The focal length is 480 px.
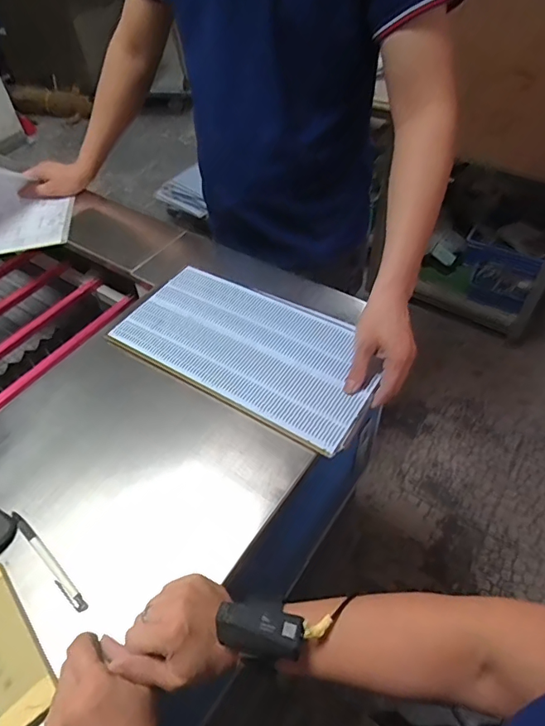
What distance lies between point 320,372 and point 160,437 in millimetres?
224

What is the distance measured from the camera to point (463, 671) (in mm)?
360

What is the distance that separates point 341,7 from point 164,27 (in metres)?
0.38

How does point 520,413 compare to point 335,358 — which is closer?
point 335,358

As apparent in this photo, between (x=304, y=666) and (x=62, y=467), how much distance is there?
36.0cm

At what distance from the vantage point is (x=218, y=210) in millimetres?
902

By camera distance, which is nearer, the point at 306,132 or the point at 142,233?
the point at 306,132

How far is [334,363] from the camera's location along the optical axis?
2.136 feet

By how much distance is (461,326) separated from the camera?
75.78 inches

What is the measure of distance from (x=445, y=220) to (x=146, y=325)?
5.181 ft

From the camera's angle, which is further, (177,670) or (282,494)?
(282,494)

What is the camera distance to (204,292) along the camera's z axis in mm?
755

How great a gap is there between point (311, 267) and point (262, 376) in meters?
0.40

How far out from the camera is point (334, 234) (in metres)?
0.88

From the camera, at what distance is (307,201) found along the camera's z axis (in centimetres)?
83.0

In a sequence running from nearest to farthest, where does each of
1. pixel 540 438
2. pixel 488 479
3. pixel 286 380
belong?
pixel 286 380, pixel 488 479, pixel 540 438

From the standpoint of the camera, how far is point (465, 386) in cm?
194.1

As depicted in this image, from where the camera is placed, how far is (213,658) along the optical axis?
1.350 feet

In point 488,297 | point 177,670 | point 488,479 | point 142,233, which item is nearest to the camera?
point 177,670

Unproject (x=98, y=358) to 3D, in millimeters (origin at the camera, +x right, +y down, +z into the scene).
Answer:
(-249, -7, 685)

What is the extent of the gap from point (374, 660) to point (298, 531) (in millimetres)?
359

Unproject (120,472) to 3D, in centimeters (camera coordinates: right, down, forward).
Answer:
(-18.6, 13.4, 58.5)

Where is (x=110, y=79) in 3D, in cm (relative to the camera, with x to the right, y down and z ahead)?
(-31.2, -54.6, 91.5)
